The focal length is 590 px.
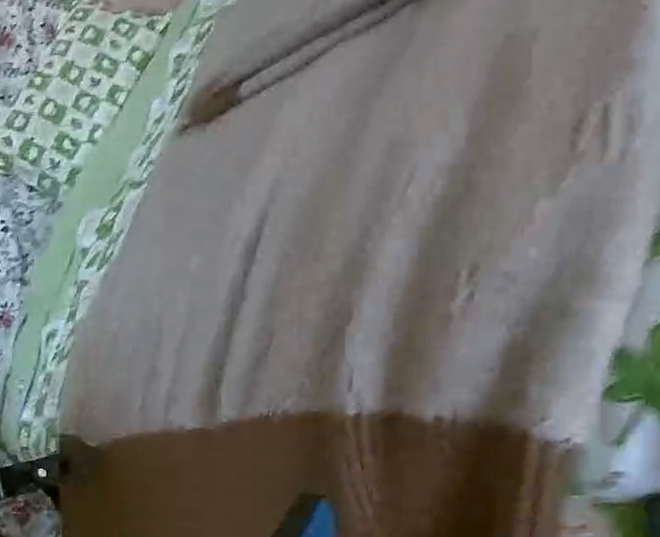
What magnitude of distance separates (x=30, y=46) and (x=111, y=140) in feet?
0.977

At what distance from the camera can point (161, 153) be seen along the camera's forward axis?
23.22 inches

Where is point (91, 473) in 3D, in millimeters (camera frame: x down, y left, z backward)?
(118, 156, -335)

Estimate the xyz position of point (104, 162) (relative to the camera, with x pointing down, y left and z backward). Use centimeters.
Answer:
(-15.6, 32.8, -80.1)

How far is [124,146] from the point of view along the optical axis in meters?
0.761

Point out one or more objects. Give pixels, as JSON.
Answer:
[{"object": "garment", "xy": [398, 197]}, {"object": "hem", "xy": [398, 496]}]

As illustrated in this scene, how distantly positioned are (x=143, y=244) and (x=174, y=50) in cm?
43.1

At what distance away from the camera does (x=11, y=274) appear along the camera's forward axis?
0.794 meters

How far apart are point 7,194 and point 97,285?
1.562 feet

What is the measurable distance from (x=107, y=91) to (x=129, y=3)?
0.187 m

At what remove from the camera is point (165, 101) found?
711mm

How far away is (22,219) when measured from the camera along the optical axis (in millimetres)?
881

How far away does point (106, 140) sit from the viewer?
86.1cm

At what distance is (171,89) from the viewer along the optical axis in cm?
71.4

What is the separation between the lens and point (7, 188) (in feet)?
2.856

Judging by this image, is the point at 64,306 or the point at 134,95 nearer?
the point at 64,306
